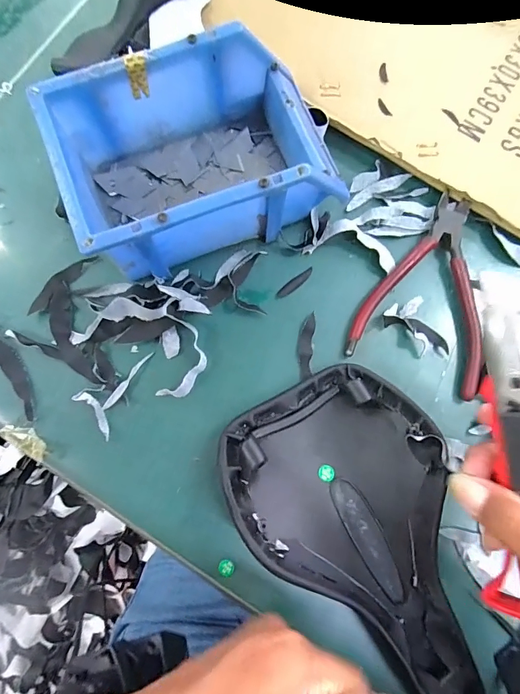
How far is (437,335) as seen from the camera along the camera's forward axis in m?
0.285

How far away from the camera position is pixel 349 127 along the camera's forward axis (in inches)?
12.13

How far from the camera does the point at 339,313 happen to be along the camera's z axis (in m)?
0.296

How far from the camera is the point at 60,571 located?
0.804m

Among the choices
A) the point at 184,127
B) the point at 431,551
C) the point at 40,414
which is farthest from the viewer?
the point at 184,127

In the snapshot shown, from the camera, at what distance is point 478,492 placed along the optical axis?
185 millimetres

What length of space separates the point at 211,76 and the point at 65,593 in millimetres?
925

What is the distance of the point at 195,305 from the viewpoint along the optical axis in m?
0.273

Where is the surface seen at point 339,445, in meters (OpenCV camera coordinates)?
(0.052, 0.064, 0.257)

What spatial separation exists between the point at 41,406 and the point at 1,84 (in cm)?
27.8

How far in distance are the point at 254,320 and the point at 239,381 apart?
4.7cm

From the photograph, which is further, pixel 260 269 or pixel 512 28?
pixel 512 28

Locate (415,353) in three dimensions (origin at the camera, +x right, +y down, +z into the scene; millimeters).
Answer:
(116, 5, 291)

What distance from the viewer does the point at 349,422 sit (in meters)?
0.261

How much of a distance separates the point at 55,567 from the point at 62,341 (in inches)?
29.02

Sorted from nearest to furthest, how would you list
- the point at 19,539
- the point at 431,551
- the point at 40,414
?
the point at 431,551 → the point at 40,414 → the point at 19,539

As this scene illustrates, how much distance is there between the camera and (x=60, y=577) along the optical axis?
801mm

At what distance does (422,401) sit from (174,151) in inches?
10.67

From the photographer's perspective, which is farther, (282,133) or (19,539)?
(19,539)

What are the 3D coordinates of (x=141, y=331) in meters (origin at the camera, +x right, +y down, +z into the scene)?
(-0.085, -0.011, 0.282)

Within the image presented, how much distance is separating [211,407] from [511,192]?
279 millimetres

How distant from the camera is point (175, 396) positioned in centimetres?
28.0

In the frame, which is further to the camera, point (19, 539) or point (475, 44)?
point (19, 539)
